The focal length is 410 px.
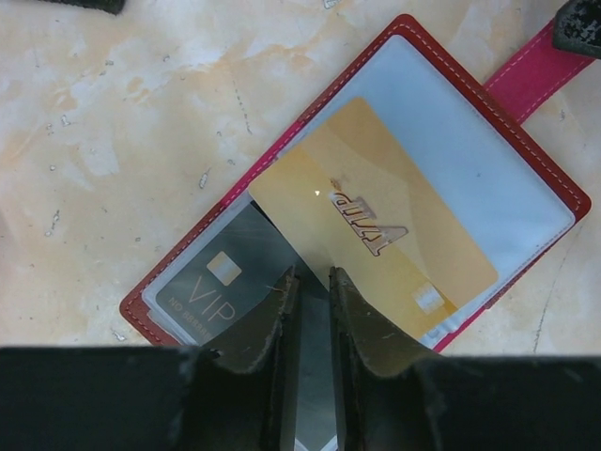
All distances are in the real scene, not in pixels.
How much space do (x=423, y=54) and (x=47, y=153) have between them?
0.491 feet

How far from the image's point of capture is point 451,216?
14.8 cm

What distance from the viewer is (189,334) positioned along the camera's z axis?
0.497 ft

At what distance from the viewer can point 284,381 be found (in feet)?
0.25

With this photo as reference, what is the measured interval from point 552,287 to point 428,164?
2.88 inches

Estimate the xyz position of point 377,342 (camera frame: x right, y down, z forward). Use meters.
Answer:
(0.015, 0.023, 0.081)

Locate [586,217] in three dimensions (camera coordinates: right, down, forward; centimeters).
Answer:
(11.4, -0.3, 15.7)

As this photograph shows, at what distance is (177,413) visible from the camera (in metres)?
0.03

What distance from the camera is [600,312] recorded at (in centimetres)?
15.9

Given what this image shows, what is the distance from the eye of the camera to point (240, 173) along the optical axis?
16.0 cm

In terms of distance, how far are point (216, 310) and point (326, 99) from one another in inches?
3.51

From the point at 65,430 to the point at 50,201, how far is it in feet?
0.52

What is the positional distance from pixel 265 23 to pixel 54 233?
0.384 feet

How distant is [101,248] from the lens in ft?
0.54

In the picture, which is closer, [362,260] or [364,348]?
[364,348]

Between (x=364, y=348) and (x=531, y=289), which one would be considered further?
(x=531, y=289)

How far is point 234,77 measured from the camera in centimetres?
15.8

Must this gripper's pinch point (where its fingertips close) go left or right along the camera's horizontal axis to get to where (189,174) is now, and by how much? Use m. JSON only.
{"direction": "left", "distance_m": 0.049}

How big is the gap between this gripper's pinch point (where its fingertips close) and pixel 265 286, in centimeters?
1.9

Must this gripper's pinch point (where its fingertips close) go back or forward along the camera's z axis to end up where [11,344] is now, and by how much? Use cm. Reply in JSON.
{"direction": "forward", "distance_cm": 2.3}

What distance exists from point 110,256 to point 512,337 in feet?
0.54

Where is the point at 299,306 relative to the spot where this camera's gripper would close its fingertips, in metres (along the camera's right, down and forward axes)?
(-0.006, 0.005, -0.029)

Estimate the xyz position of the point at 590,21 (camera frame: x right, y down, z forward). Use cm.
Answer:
(8.8, -6.2, 11.9)

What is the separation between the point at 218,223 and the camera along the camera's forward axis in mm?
151

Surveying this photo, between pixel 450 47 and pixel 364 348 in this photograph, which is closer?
pixel 364 348
